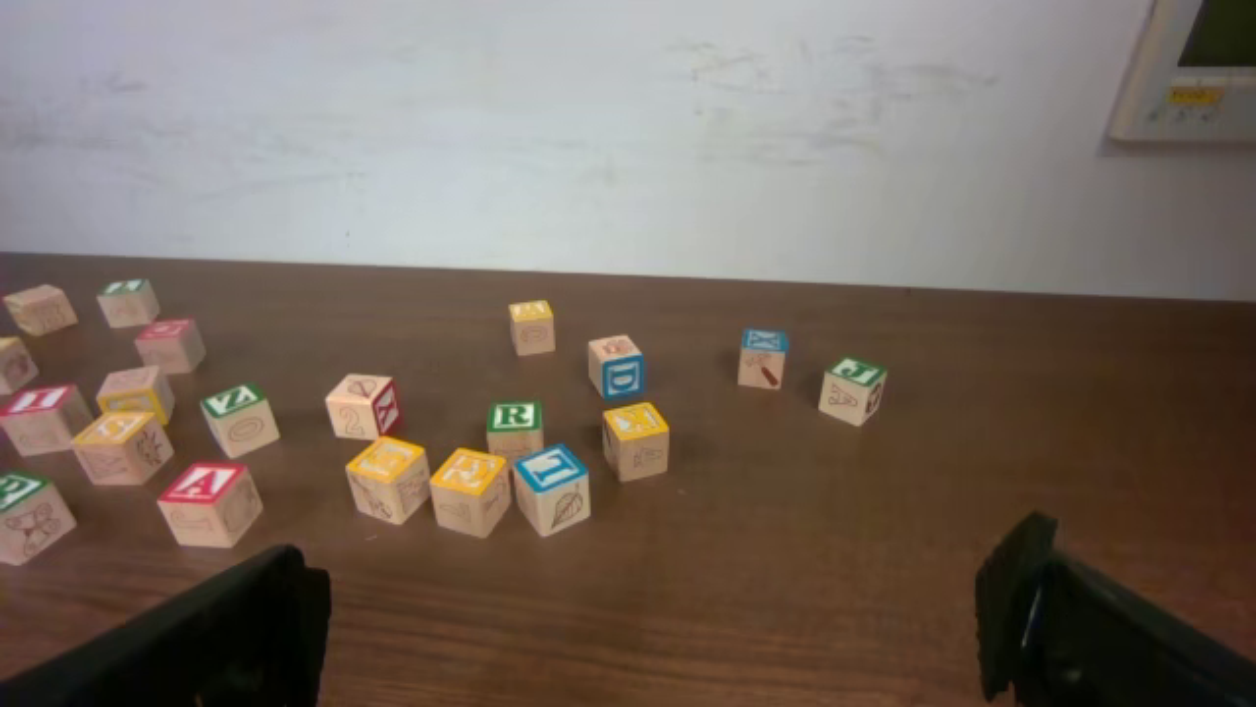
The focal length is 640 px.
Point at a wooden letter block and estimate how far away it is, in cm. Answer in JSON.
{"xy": [210, 501], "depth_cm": 31.6}
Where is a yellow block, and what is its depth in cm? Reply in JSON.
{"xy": [468, 470], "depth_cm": 33.4}
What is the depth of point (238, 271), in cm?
65.3
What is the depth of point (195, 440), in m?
0.41
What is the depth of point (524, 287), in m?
0.62
